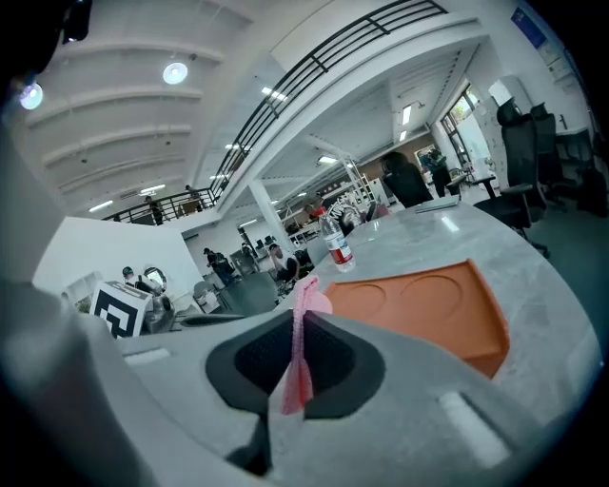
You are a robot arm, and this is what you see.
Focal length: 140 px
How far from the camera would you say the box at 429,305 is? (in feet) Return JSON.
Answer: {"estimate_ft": 0.4}
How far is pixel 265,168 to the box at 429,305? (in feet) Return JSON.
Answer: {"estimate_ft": 11.4}
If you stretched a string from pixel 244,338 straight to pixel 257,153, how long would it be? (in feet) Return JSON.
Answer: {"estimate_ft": 11.1}
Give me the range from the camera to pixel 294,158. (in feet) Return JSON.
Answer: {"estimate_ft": 11.6}
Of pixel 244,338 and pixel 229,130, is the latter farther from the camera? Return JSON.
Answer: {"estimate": true}
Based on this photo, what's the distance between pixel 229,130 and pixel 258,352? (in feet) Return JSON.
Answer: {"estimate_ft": 15.7}
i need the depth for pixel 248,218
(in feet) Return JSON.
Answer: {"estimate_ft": 17.2}
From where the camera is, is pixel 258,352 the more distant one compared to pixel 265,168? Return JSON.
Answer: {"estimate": false}
